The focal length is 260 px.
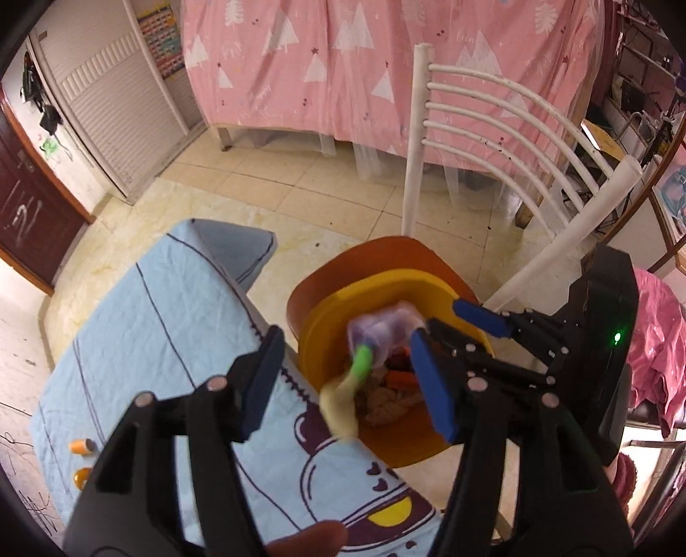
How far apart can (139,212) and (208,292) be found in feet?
6.290

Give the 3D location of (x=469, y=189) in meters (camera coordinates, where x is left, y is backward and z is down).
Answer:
(-0.598, -1.157, -0.400)

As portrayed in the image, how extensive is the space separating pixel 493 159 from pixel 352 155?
0.811 m

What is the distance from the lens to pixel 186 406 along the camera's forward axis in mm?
58

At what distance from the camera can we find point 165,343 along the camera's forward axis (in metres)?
0.197

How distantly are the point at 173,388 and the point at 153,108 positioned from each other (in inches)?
87.08

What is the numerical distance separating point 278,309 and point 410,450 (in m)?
0.859

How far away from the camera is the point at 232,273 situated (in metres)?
0.391

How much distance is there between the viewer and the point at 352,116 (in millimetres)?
1023

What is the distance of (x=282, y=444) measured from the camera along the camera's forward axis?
0.152 meters

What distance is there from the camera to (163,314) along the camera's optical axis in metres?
0.211

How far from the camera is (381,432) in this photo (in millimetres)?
401

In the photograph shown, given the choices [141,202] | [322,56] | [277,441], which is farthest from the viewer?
[141,202]

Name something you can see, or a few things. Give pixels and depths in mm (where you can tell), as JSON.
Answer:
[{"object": "yellow bin", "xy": [339, 313], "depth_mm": 342}, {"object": "blue-covered bench", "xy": [172, 343], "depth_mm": 196}, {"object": "blurred purple sock", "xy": [386, 328]}]

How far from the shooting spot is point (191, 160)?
1.655 meters

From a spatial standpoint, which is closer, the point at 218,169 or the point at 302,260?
the point at 302,260

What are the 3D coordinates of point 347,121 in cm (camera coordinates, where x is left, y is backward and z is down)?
(-0.3, -105.8, -67.0)

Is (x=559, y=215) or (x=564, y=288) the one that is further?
(x=564, y=288)
